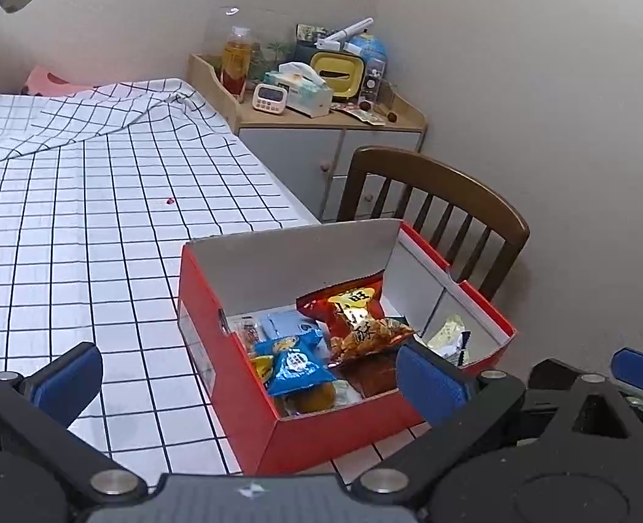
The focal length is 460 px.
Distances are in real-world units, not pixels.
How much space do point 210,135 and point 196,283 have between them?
57.4 cm

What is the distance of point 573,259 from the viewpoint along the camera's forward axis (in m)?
0.972

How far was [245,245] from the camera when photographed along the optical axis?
0.465 m

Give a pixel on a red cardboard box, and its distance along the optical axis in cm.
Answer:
(229, 380), 35.8 cm

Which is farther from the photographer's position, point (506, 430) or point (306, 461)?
point (306, 461)

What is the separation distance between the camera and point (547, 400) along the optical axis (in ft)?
0.301

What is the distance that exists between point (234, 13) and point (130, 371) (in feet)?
3.065

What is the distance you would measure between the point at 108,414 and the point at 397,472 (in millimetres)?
375

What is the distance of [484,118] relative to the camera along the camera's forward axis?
1.117 metres

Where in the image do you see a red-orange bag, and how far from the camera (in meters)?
[356, 318], 0.459 meters

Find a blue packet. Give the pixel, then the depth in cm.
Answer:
[291,365], 40.6 cm

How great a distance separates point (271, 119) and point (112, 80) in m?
0.449

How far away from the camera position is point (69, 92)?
947mm

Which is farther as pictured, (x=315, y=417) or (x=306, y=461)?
(x=306, y=461)

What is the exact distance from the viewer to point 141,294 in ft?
1.648

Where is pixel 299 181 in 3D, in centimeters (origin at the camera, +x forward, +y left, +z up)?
(114.4, 5.4, 20.0)

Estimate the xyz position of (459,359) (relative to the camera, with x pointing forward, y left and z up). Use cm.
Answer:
(39.7, -12.6, -8.8)

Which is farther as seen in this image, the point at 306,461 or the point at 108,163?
the point at 108,163

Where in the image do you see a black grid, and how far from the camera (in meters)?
(21,245), 0.502 meters

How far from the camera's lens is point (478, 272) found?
1080 mm

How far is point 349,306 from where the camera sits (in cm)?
46.9
